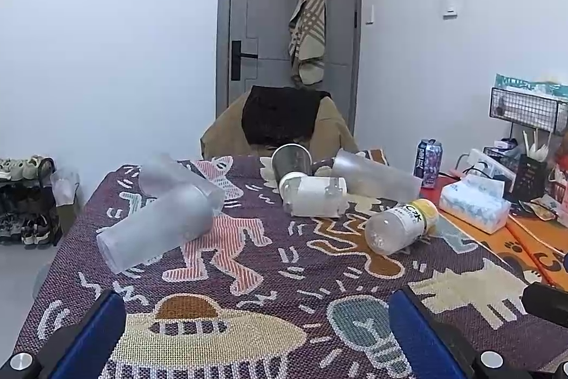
Q1. Where in the image can you see the shoe rack?
A1. (13, 204)

Q2. Give the pixel coordinates of a long frosted cup.
A2. (380, 175)

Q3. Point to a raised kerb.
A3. Raised kerb not found

